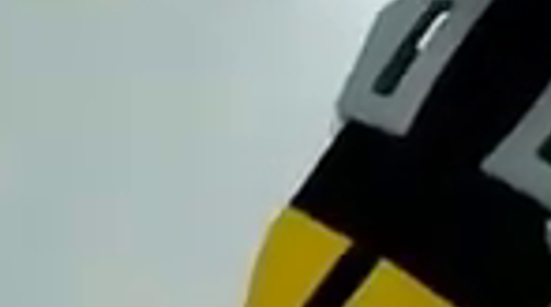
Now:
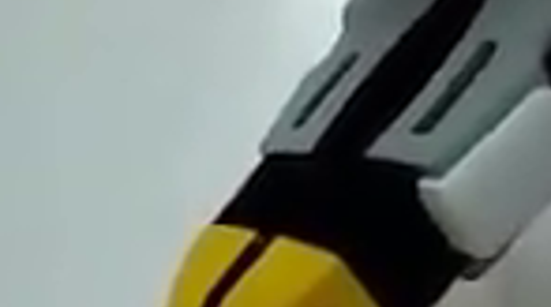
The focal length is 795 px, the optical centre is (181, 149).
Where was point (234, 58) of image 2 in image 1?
out of view
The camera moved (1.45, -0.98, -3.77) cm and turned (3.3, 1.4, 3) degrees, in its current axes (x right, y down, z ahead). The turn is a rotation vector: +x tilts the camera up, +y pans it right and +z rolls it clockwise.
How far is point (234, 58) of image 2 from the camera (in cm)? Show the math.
Same point in image 1: out of view, so can't triangulate
Depth ≈ 36.4 cm
